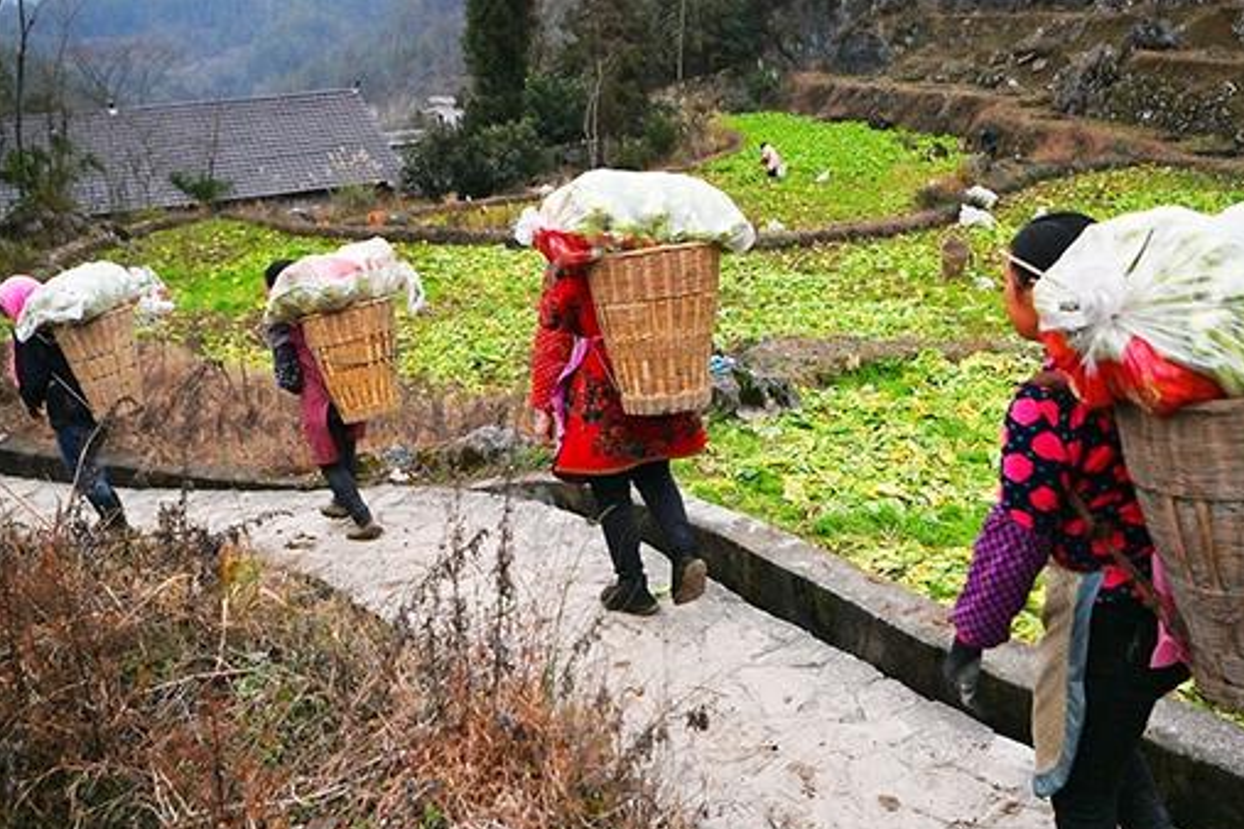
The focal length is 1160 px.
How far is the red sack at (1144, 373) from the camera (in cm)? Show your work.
Edges: (1048, 369), (1215, 381)
True size ≈ 30.0 cm
Size in the image = √((1215 - 1048)² + (381 - 369)²) = 167 px
Depth = focal length × true size / size in the image = 1160 × 30.0 / 167 = 208.4 cm
